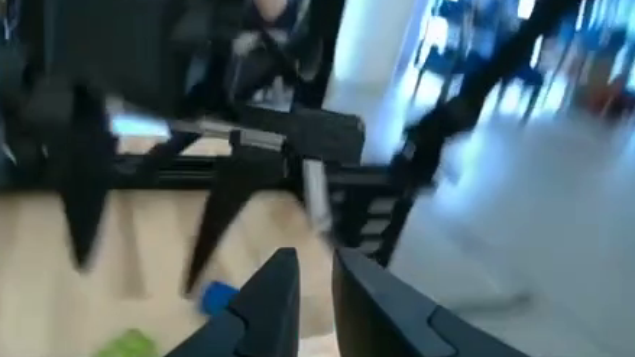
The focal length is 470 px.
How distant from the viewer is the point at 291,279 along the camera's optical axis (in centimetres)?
8.7

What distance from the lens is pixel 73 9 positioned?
14.4 cm

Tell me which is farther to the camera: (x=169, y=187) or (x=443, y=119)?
(x=443, y=119)

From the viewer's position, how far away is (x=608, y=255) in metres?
2.55

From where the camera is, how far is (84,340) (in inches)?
15.18

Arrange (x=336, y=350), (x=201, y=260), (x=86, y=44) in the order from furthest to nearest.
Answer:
(x=336, y=350) → (x=201, y=260) → (x=86, y=44)

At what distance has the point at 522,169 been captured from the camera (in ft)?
11.35

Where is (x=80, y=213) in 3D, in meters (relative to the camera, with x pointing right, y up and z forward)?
(-0.111, -0.016, 0.211)

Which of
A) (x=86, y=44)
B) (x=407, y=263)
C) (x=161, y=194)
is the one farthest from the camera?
(x=407, y=263)

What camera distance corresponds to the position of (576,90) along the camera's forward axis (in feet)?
13.78

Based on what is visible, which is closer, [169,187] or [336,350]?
[336,350]

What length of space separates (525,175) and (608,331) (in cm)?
158.8

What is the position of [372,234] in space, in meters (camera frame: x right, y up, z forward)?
(0.092, -0.096, 0.807)

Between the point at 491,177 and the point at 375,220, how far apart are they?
2654 millimetres

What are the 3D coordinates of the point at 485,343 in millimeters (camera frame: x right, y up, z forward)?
(23, -23, 65)

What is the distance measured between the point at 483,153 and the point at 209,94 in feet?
12.01

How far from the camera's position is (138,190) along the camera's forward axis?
62.2 cm

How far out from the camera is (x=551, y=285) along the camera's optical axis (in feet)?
7.14

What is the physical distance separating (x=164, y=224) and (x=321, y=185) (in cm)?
22.0

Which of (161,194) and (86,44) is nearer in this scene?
(86,44)

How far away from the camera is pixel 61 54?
0.15m

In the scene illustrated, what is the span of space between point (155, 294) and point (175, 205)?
17.6cm

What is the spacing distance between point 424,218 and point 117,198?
2.09m
